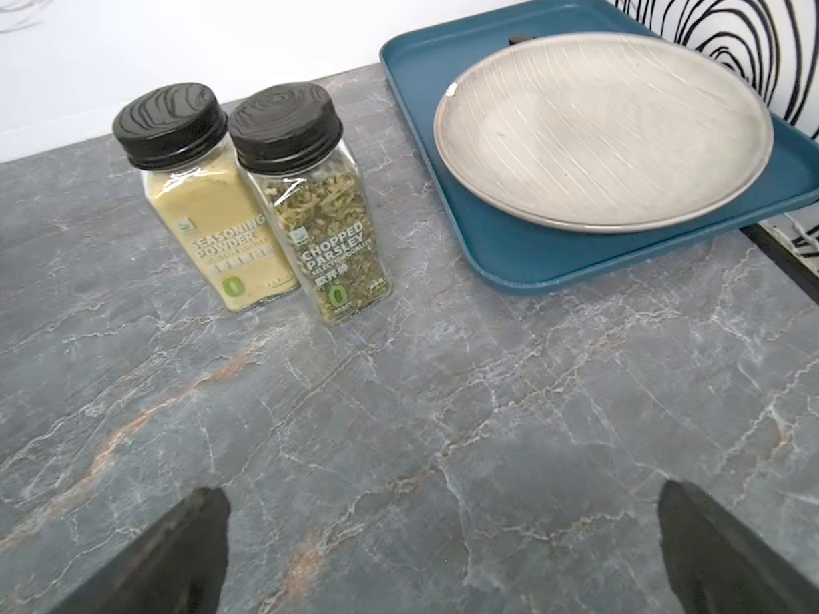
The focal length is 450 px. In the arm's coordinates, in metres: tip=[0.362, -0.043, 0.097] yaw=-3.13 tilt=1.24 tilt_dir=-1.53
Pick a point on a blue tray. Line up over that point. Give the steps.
Blue tray: at (545, 261)
Spot straight below the gripper: (465, 597)
Offset right in the image ≈ 0.047 m
Offset up in the image ≈ 0.136 m
Image right, in the arm's axes = (cos(yaw), sin(yaw)) = (cos(-3.13), sin(-3.13)) = (-1.000, -0.012)
Image up, in the arm's axes = (-sin(yaw), cos(yaw)) = (0.012, -1.000)
Move = offset right · image right + offset up · image up = 0.047 · (-1.000, -0.012) + 0.136 · (0.012, -1.000) = (-0.045, -0.137) m
Target = tip + move = (0.362, -0.043) + (-0.045, -0.137) = (0.317, -0.180) m
Length of the move = √((-0.045)² + (-0.137)²) = 0.144 m
Lined up already (within 0.02 m)? 0.144 ≥ 0.02, so no
